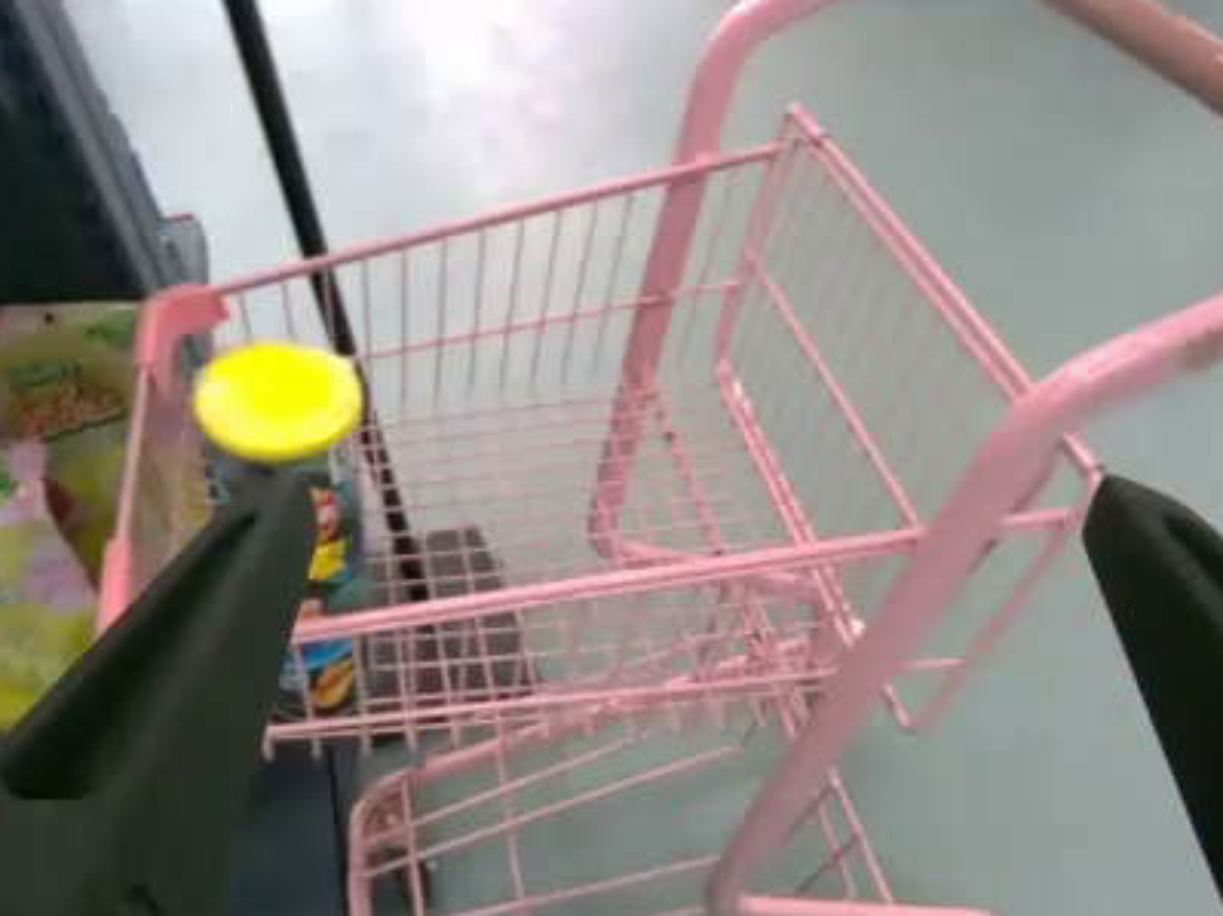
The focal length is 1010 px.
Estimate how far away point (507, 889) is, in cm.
107.0
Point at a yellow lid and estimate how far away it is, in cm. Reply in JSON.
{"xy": [277, 393], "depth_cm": 42.7}
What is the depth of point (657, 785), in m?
1.156
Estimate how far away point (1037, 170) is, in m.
2.143
